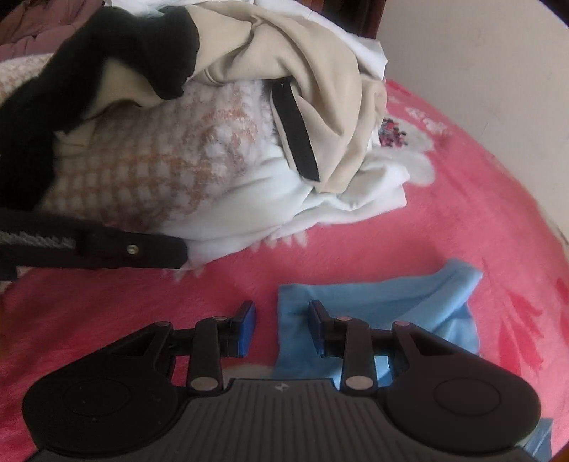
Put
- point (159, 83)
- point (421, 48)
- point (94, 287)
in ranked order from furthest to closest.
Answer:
1. point (421, 48)
2. point (94, 287)
3. point (159, 83)

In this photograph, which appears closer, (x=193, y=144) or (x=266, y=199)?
(x=193, y=144)

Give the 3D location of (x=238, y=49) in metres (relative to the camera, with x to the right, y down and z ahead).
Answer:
(-0.028, -0.118, 0.129)

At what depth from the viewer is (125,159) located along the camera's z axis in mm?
113

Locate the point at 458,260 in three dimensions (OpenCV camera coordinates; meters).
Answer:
(0.155, 0.015, 0.198)

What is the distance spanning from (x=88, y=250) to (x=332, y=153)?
152 mm

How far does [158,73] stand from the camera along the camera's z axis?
3.67 inches

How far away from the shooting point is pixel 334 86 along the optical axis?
0.490 ft

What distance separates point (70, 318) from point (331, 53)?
25.9cm

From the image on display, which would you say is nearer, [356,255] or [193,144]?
[193,144]

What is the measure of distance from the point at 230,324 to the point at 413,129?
0.41m

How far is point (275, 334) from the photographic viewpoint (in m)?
0.15

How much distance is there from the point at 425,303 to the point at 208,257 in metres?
0.15

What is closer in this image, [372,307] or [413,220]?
[372,307]

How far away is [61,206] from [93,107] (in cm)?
5.9

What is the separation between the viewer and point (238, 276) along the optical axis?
17.2 centimetres

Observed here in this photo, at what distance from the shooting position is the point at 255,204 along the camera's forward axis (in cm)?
17.0

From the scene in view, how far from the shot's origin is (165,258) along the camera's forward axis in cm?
13.1

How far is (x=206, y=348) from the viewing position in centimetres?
7.4

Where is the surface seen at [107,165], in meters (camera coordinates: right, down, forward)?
(-0.094, -0.042, 0.114)

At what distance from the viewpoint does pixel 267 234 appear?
185 millimetres

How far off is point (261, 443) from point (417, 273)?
0.19 meters

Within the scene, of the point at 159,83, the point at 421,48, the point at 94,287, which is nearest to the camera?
the point at 159,83
